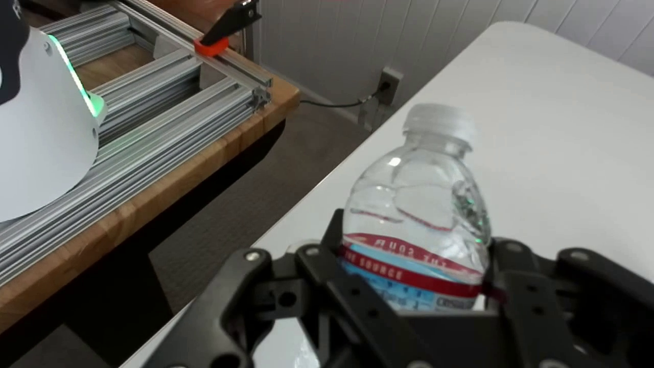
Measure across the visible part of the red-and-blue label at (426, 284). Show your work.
Physical size ≈ 4.7 cm
Opposite edges: (341, 251), (474, 303)
Size in the image = √((474 - 341)² + (303 - 251)²) = 143 px
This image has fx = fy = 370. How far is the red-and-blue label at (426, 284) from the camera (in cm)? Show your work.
Distance = focal length × physical size / size in the image = 370 × 4.7 / 143 = 12.2 cm
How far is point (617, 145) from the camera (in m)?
0.456
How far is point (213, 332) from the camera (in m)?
0.087
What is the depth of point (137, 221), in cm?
35.9
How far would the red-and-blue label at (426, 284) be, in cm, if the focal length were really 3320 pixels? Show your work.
Distance = focal length × physical size / size in the image = 3320 × 4.7 / 143 = 109.1 cm
